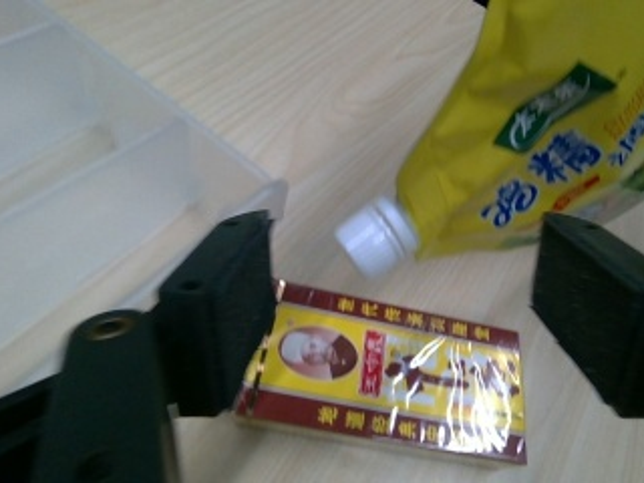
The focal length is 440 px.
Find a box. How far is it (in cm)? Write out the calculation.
Pixel: (373, 371)
Edge pixels: (379, 442), (403, 307)
Size in the image = √((403 − 379)² + (442 − 307)²) = 137 px
Actual size ≈ 5.8 cm
Depth = focal length × actual size ÷ size in the image = 440 × 5.8 ÷ 137 = 18.6 cm
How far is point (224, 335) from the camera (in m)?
0.074
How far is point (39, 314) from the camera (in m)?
0.186
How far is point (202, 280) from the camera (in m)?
0.073
